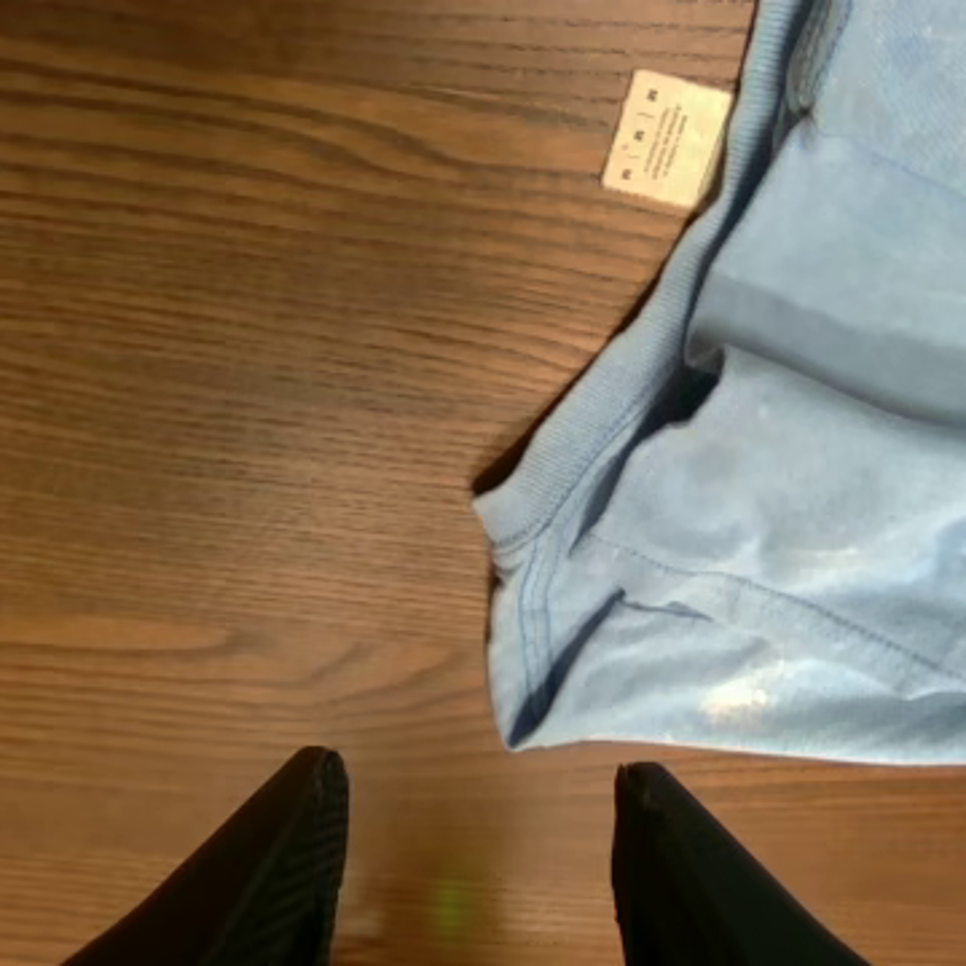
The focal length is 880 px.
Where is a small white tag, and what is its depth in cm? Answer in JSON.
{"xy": [672, 132], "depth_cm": 19.7}
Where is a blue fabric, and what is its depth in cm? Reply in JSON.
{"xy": [961, 551], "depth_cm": 26.2}
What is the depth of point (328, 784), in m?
0.09
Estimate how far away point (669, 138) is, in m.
0.20
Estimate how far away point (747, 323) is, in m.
0.22
